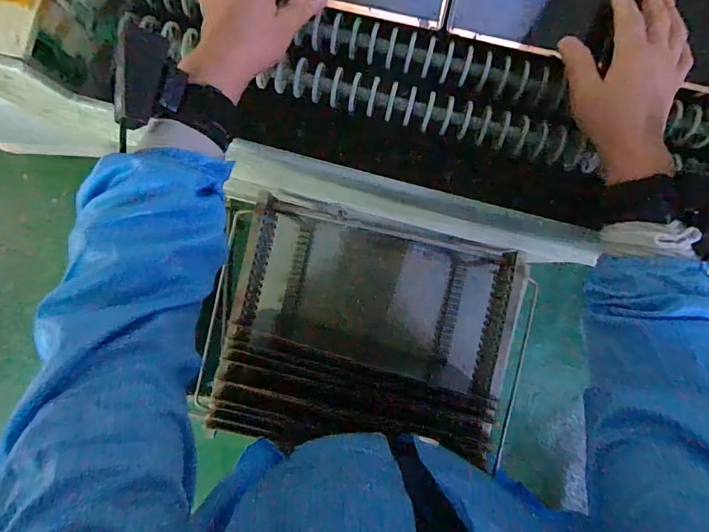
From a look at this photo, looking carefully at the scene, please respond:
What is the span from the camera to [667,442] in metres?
0.315

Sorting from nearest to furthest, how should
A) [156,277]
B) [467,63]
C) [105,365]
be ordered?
[105,365] < [156,277] < [467,63]

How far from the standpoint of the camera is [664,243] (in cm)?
35.0

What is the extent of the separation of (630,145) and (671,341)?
16.7 centimetres

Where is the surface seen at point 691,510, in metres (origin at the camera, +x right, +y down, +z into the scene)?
(0.231, 0.168, 0.296)

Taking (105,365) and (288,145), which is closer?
(105,365)

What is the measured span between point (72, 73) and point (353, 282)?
2.037 feet

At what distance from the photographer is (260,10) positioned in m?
0.384

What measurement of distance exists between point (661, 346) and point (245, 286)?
0.568m

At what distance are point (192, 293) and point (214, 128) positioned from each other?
0.148 meters

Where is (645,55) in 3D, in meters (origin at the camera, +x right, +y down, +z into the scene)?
(0.256, -0.185, 0.378)

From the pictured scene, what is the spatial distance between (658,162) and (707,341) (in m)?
0.150

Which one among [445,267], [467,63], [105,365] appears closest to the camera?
[105,365]

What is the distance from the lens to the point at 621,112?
377 millimetres

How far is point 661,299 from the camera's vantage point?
0.334 metres

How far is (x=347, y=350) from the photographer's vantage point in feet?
3.123

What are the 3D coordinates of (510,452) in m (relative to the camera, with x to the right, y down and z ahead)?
(0.298, 0.357, 0.824)

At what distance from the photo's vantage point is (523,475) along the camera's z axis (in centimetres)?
78.3

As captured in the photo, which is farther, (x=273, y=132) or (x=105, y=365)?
(x=273, y=132)

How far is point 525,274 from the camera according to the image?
0.710m

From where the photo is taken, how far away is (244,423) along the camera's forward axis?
0.653m

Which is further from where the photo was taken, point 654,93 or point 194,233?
point 654,93

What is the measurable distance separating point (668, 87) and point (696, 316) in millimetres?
208
